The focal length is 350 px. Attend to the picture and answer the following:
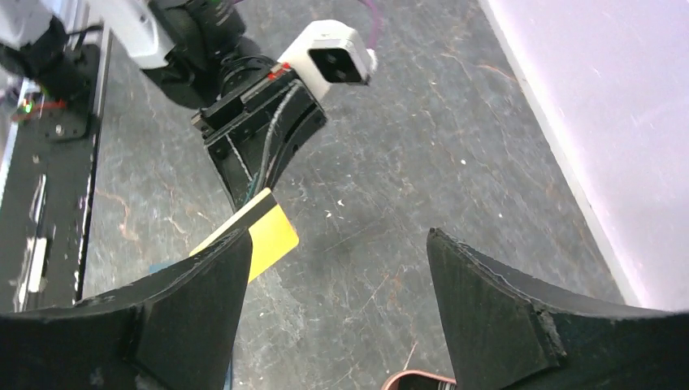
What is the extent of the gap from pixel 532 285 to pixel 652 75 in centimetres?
49.0

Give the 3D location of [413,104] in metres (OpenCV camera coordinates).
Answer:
(0.119, -0.153, 0.586)

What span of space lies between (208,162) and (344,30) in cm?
33.6

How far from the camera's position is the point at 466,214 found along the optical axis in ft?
1.67

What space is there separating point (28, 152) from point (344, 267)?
0.50 m

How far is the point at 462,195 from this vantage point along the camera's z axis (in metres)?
0.52

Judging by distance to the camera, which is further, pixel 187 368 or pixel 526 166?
pixel 526 166

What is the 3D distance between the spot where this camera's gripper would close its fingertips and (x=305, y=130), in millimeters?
177

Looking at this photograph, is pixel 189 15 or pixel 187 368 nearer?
pixel 187 368

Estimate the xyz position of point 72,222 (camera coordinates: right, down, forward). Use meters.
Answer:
(-0.376, 0.036, 0.485)

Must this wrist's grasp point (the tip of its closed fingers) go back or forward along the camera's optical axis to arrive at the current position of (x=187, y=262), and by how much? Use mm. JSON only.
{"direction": "back", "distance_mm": 47}

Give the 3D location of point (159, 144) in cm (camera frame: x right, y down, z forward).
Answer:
(-28.4, -8.1, 54.1)

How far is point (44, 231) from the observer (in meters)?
0.48

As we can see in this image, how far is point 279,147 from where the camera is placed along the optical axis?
28.9cm

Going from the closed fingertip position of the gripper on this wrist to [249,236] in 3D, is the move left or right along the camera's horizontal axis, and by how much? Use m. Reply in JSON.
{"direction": "left", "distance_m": 0.037}

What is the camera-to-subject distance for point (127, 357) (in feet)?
0.21

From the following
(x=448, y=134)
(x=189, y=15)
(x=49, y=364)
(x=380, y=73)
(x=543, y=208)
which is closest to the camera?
(x=49, y=364)

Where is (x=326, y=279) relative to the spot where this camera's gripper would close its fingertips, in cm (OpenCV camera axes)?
(-2.0, 9.3, 31.5)

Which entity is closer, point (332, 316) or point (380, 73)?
point (332, 316)

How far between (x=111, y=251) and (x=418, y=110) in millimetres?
501

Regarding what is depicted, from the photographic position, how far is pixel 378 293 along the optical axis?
0.46m

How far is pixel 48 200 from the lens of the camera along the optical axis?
1.625 ft

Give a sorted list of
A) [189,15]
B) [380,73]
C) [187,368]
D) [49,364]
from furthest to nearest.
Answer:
[380,73] > [189,15] > [187,368] > [49,364]

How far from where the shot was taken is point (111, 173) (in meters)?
0.52

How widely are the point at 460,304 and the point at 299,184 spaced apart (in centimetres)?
42.6

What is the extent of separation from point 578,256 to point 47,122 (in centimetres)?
81.4

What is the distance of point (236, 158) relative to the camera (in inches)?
11.66
